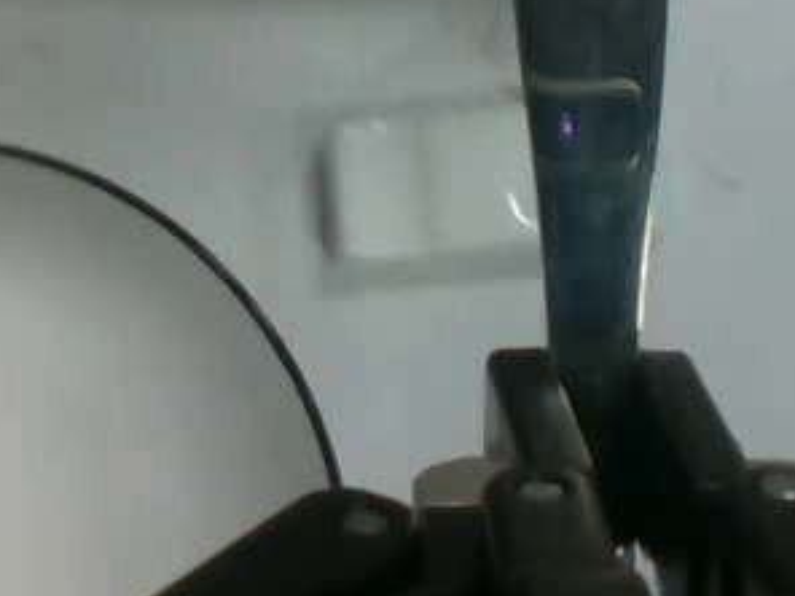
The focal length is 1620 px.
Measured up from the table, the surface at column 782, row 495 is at 215 mm.
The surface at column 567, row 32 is 191 mm above the table.
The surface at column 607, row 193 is 184 mm above the table.
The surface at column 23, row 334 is 0 mm above the table.
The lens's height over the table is 354 mm.
